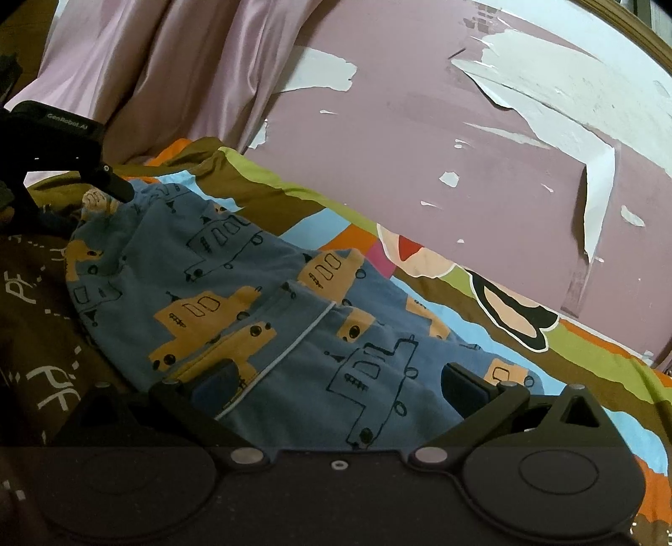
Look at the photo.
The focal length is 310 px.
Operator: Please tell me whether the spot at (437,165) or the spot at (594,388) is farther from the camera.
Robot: Looks like the spot at (437,165).
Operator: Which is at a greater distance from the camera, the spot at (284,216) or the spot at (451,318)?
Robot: It's the spot at (284,216).
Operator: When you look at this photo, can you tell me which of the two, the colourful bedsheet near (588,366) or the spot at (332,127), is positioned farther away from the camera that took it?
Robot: The spot at (332,127), it's more distant.
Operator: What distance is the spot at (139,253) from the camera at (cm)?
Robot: It's roughly 20.7cm from the lens.
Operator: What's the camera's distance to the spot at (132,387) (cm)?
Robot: About 13.5cm.
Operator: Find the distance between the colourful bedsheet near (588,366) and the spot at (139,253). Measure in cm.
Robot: 49.7cm or so.
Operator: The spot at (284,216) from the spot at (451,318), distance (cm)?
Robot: 22.3cm
